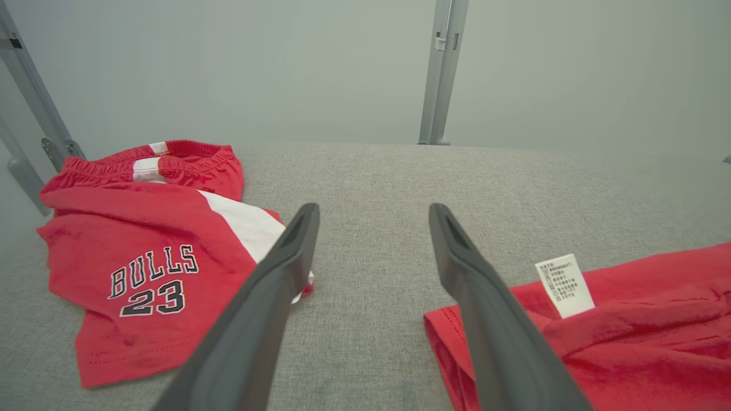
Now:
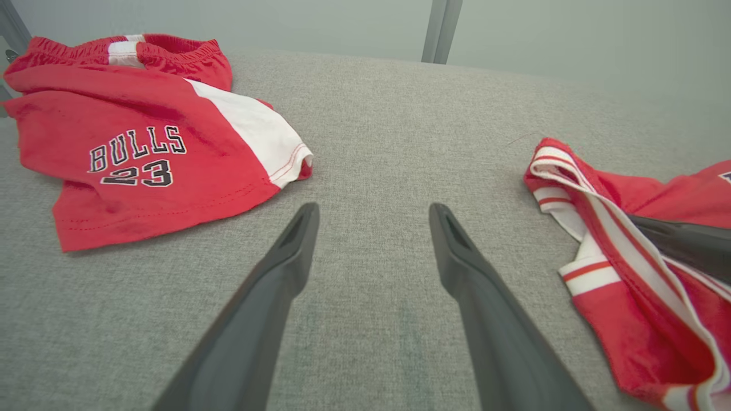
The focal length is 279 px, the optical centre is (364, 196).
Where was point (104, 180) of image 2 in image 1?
[123, 311]
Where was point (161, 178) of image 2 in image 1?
[174, 302]
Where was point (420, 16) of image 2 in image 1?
[415, 94]
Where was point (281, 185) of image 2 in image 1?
hidden
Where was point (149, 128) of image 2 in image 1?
[166, 248]
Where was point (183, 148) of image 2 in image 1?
[195, 267]
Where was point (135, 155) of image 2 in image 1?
[151, 277]
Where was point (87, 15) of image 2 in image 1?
[116, 107]
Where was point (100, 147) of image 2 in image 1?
[121, 269]
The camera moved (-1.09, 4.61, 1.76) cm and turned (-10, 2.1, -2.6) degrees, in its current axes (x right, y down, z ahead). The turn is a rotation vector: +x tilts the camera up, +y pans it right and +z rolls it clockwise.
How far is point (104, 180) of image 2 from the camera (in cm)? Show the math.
In image 1: (123, 311)
Lens distortion: too large to triangulate
Estimated depth ≈ 15.7 cm
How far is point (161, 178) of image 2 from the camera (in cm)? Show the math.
In image 1: (174, 302)
Lens distortion: small
With the camera's turn undone = (174, 302) rotated by (10, -2.1, 2.6) degrees = (165, 243)
Disparity in y = 243 − 178 = 65 px
Pixels from centre = 243 − 196 = 47 px
Depth = (focal length × move down − pixels from centre × move ahead) / disparity = (279 × 4.61 − 47 × 1.76) / 65 = (1286.19 − 82.72) / 65 = 1203.47 / 65 = 18.5 cm
